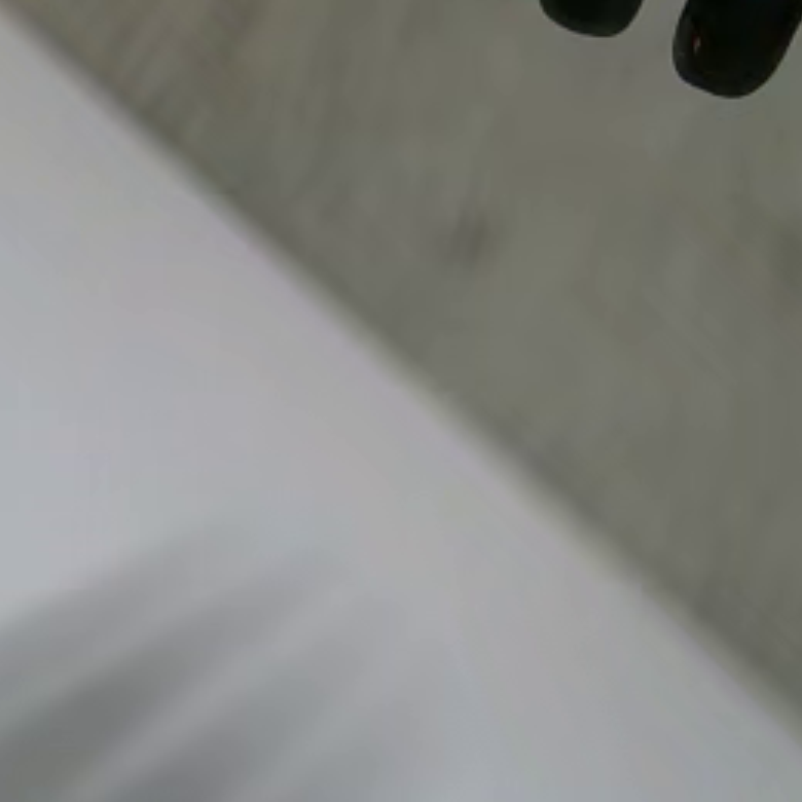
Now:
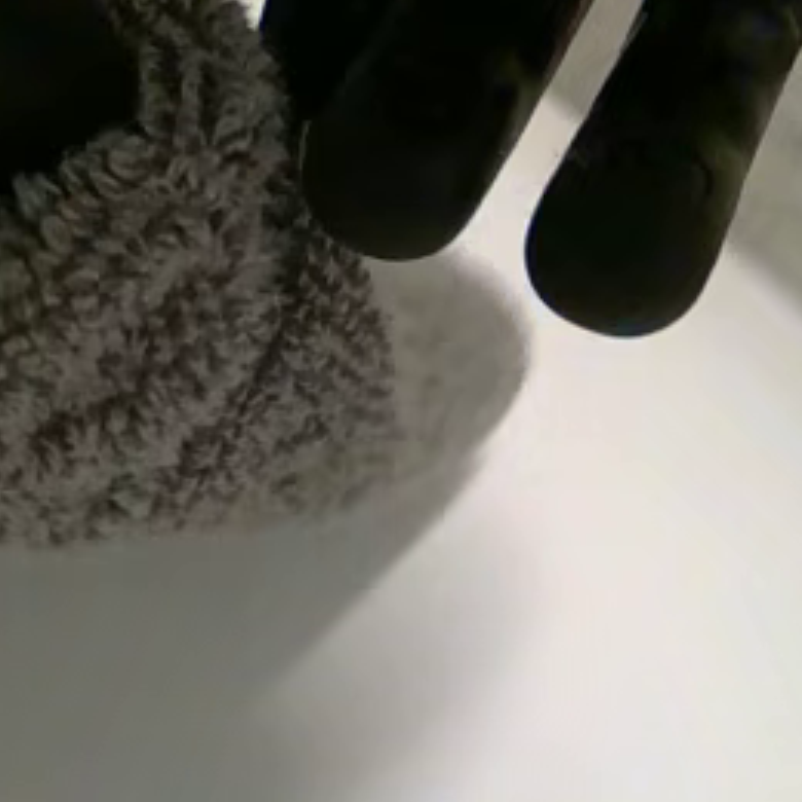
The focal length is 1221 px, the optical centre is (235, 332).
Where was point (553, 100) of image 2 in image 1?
[211, 196]
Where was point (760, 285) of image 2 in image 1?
[410, 396]
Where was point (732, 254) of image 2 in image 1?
[386, 362]
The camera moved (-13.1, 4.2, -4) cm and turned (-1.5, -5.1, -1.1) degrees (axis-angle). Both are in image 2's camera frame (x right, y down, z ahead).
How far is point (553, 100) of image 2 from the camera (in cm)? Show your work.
Match in image 1: (211, 196)
Lens distortion: small
With the camera's turn undone = (211, 196) rotated by (1.5, 5.1, 1.1) degrees = (323, 164)
Shift in x = 323 − 553 = -230 px
Pixels from centre = 323 − 235 = 88 px
Depth = (focal length × move right − pixels from centre × move ahead) ÷ shift = (1221 × (-13.1) − 88 × (-4)) ÷ (-230) = (-15995.1 − (-352)) ÷ (-230) = -15643.1 ÷ (-230) = 68.0 cm
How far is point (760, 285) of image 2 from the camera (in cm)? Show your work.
Match in image 1: (410, 396)
Lens distortion: small
With the camera's turn undone = (410, 396) rotated by (1.5, 5.1, 1.1) degrees = (521, 369)
Shift in x = 521 − 760 = -239 px
Pixels from centre = 521 − 235 = 286 px
Depth = (focal length × move right − pixels from centre × move ahead) ÷ shift = (1221 × (-13.1) − 286 × (-4)) ÷ (-239) = (-15995.1 − (-1144)) ÷ (-239) = -14851.1 ÷ (-239) = 62.1 cm
